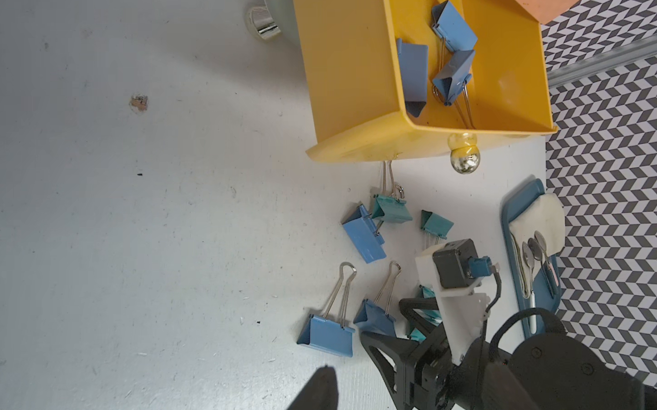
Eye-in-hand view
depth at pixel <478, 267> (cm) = 23.0
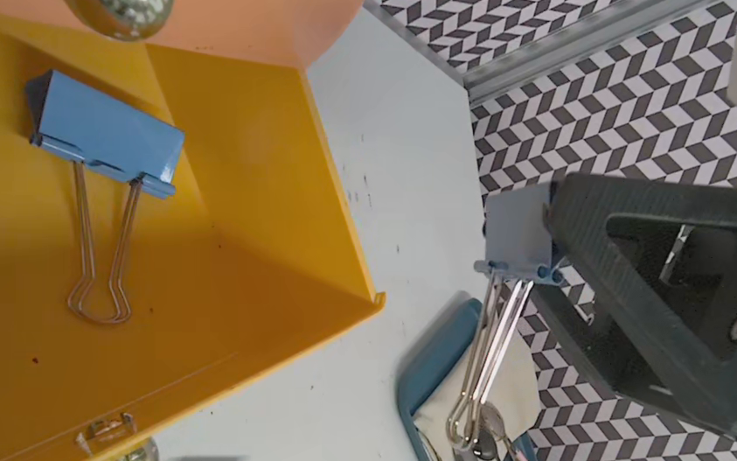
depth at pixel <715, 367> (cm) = 15.2
